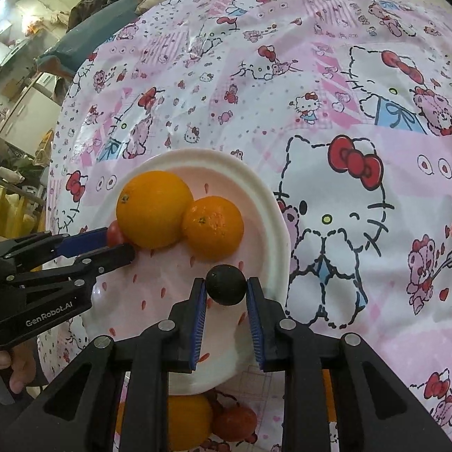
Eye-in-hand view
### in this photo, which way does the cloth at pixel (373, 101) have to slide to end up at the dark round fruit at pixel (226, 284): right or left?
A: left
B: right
A

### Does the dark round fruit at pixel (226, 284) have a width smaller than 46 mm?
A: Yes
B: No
A

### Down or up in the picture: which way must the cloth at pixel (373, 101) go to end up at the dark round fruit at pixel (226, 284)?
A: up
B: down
B

